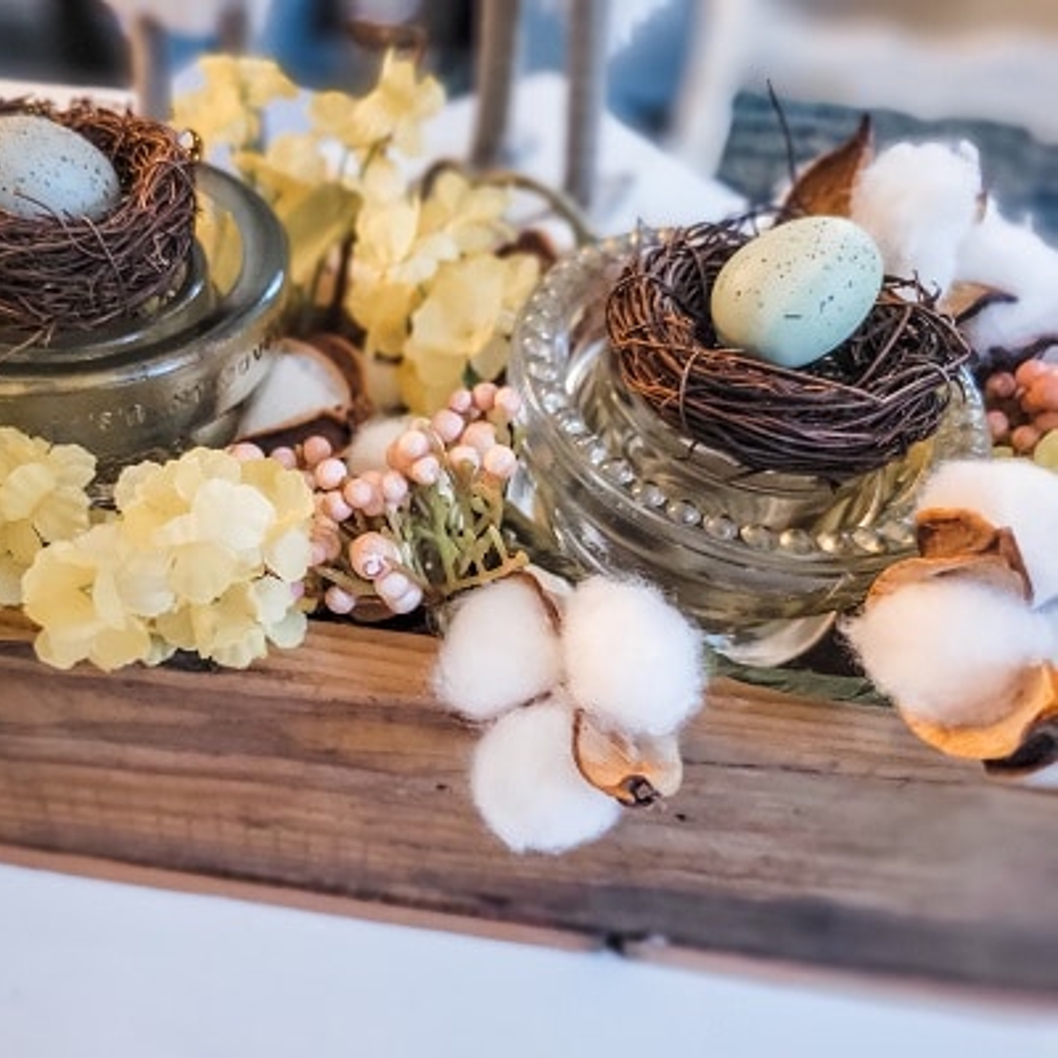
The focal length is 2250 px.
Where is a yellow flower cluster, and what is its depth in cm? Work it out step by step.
Position in the image: (382, 215)
Edges: (231, 56), (503, 366)
Size in pixels = √((503 − 231)² + (366 − 56)²) = 412 px
Actual size ≈ 9.9 cm
Depth = focal length × actual size ÷ size in pixels = 2250 × 9.9 ÷ 412 = 54.1 cm
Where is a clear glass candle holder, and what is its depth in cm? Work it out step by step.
Position in the image: (702, 493)
Edges: (511, 376), (871, 583)
Size in pixels = √((871 − 511)² + (583 − 376)²) = 415 px
Actual size ≈ 8.9 cm
Depth = focal length × actual size ÷ size in pixels = 2250 × 8.9 ÷ 415 = 48.3 cm
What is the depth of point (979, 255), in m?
0.51
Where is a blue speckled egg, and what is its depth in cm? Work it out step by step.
Position in the image: (797, 289)
Edges: (718, 334), (876, 247)
Size in pixels = √((876 − 718)² + (334 − 247)²) = 180 px
Actual size ≈ 3.6 cm
Depth = focal length × actual size ÷ size in pixels = 2250 × 3.6 ÷ 180 = 45.0 cm
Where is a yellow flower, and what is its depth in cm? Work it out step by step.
Position in the image: (181, 567)
Edges: (35, 622), (313, 514)
Size in pixels = √((313 − 35)² + (622 − 514)²) = 298 px
Actual size ≈ 5.9 cm
Depth = focal length × actual size ÷ size in pixels = 2250 × 5.9 ÷ 298 = 44.5 cm
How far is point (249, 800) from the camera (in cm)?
52.4
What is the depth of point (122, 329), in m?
0.49
